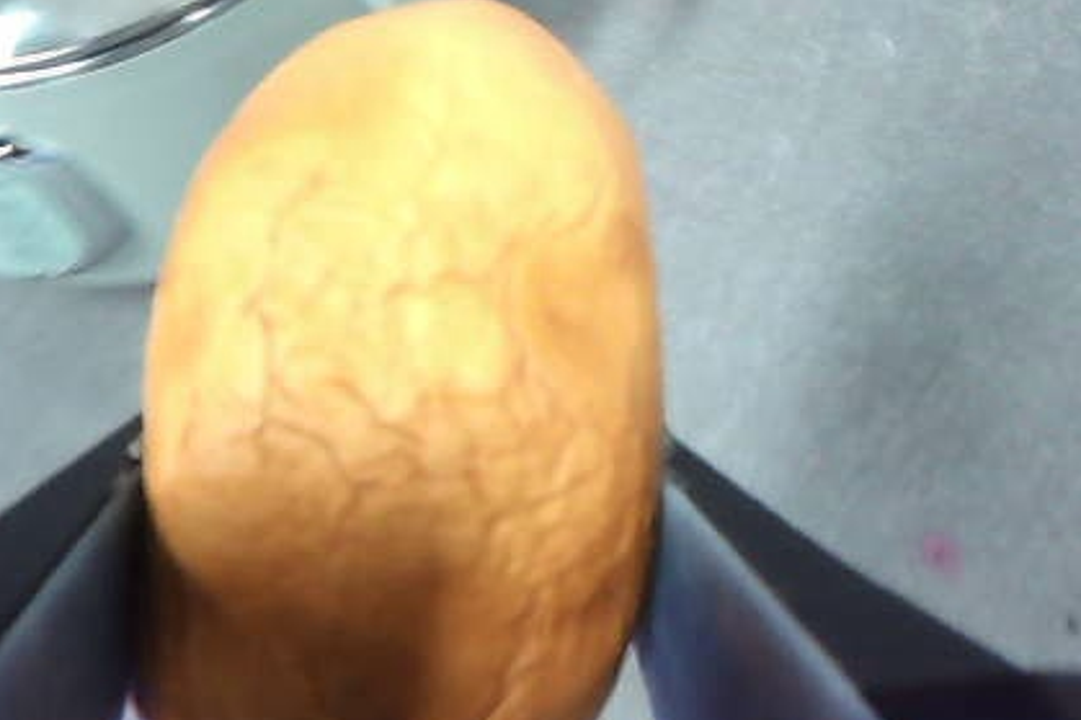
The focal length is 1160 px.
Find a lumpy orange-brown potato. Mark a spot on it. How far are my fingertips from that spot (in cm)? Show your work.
Where the fingertips would meet: at (406, 442), depth ≈ 13.4 cm
Lumpy orange-brown potato: at (406, 344), depth ≈ 9.2 cm
Forward = object depth - fingertip depth = 9.2 - 13.4 = -4.2 cm
Right of the fingertips ≈ 0.0 cm
Down from the fingertips ≈ -1.6 cm
Distance = sqrt(forward^2 + right^2 + down^2) = sqrt((-4.2)^2 + 0.0^2 + (-1.6)^2) = 4.5 cm
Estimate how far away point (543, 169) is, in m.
0.103
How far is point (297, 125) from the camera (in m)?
0.103
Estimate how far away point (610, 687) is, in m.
0.102
